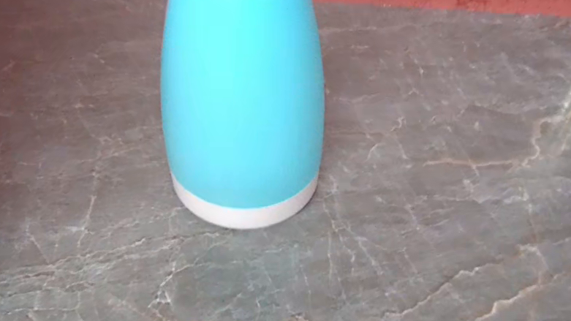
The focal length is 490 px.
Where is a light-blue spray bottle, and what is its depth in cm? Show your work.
Position in the image: (241, 48)
Endpoints: (167, 9), (313, 9)
Span in pixels = 313 - 167 = 146 px
Actual span ~ 6.0 cm
Distance = focal length * actual span / span in pixels = 490 * 6.0 / 146 = 20.1 cm
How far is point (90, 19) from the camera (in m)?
0.373
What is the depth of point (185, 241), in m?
0.253
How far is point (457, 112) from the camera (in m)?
0.341
